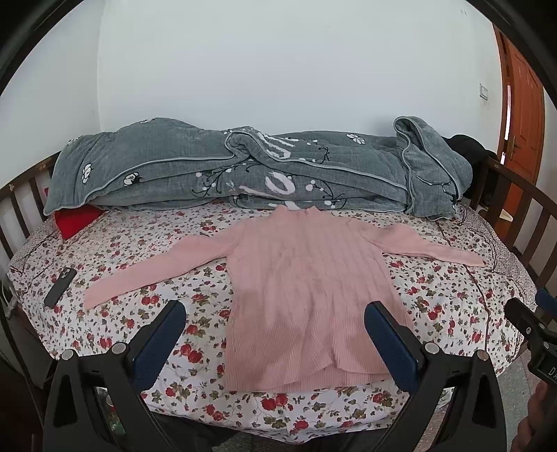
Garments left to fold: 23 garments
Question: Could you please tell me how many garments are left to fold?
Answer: 23 garments

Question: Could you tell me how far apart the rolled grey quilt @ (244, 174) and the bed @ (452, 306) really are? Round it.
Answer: 65 cm

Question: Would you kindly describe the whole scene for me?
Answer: A pink long-sleeved garment is spread out on a bed with a floral sheet, and a bulky grey-blue quilt lies across the far end. Black gripper fingers reach in from the bottom of the view. Behind the bed is a plain pale wall, with a reddish-brown door to the right.

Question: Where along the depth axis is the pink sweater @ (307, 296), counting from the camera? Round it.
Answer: 37 cm

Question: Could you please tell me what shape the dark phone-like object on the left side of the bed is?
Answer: It is a flat rectangle.

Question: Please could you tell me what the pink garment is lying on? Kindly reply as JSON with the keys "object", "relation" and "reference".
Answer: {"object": "pink garment", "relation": "on", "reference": "floral bed sheet"}

